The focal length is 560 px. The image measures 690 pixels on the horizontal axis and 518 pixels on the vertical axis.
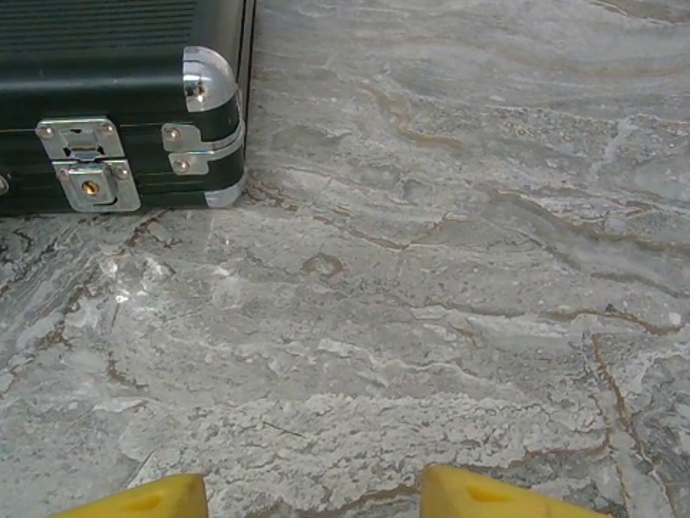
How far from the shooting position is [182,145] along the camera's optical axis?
194 mm

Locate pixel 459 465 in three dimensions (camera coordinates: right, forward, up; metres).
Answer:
(0.033, 0.161, -0.060)

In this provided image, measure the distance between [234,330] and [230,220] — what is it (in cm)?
5.4

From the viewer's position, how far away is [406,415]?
0.17 m

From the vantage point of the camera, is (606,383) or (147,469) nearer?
(147,469)

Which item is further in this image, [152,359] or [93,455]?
[152,359]

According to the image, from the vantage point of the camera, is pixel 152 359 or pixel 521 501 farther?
pixel 152 359

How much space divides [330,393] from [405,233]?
76 millimetres

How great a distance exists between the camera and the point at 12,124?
0.595 ft

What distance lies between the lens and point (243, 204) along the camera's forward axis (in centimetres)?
23.1

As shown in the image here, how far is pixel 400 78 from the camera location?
0.30 metres

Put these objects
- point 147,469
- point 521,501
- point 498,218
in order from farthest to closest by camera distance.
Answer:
point 498,218 → point 147,469 → point 521,501

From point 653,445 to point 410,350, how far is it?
0.08m

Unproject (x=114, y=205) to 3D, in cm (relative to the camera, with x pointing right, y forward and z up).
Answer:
(-8.8, 21.0, 2.0)

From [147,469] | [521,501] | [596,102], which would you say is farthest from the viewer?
[596,102]

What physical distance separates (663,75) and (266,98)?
0.679ft

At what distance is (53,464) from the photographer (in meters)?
0.16

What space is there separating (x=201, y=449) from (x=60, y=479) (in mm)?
41

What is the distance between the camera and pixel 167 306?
19.5 cm

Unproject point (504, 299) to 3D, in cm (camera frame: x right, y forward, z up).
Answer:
(5.6, 20.2, -1.4)

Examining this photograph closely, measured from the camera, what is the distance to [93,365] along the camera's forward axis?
178 millimetres

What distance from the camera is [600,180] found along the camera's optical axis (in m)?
0.25

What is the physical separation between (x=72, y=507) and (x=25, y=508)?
13 mm
